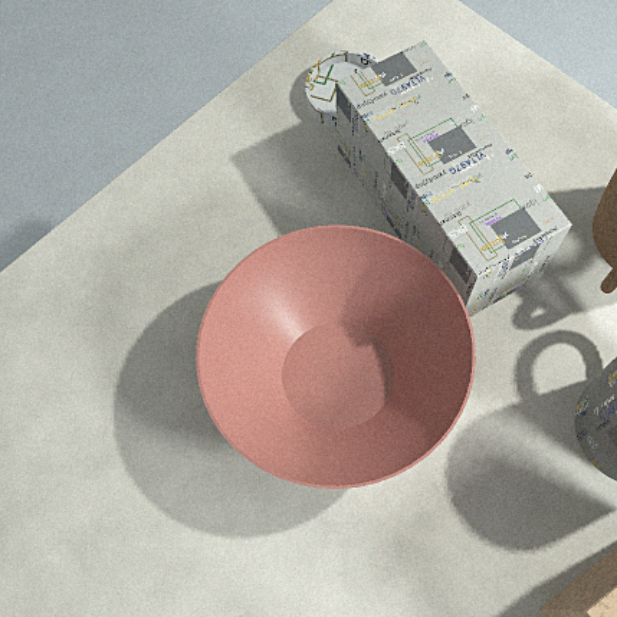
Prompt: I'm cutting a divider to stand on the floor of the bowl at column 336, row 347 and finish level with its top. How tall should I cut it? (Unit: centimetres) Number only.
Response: 5

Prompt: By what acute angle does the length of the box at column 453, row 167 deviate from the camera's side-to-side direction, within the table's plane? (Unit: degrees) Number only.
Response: 60

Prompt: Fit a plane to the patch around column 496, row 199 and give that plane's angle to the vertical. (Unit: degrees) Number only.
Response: 90

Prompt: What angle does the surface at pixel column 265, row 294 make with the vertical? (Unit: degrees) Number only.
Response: 41

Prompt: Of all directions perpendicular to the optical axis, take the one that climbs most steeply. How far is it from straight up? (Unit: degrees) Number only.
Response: 67

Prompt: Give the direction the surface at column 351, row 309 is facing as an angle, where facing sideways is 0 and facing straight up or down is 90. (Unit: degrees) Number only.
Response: 48

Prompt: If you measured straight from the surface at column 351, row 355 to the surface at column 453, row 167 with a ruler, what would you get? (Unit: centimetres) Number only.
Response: 15

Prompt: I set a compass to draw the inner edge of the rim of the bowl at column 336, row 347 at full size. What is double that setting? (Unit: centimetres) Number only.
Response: 17

